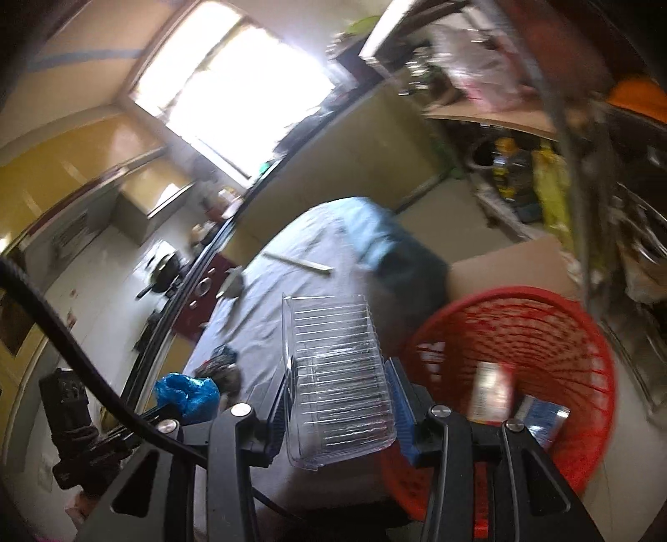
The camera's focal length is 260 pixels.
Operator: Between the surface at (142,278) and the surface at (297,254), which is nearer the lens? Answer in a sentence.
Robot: The surface at (297,254) and the surface at (142,278) differ in depth, and the closer of them is the surface at (297,254).
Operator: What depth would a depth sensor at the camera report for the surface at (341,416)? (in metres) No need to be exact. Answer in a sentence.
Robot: Looking through the camera, the surface at (341,416) is about 0.1 metres away.
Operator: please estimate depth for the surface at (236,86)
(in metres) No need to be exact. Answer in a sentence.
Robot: Relative to the camera, the surface at (236,86) sits at a depth of 1.4 metres.
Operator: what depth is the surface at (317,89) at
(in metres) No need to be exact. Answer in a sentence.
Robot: The image puts the surface at (317,89) at a depth of 1.5 metres.
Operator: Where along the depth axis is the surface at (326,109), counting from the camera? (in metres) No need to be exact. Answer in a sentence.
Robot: In this image, the depth of the surface at (326,109) is roughly 1.4 metres.
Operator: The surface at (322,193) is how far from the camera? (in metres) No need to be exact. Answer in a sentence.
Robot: The camera's distance to the surface at (322,193) comes out to 1.5 metres.
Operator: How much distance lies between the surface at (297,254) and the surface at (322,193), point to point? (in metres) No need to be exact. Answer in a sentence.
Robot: The real-world distance between the surface at (297,254) and the surface at (322,193) is approximately 1.0 metres.
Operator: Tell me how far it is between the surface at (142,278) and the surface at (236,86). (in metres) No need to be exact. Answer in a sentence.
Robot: The actual distance between the surface at (142,278) and the surface at (236,86) is close to 1.7 metres.
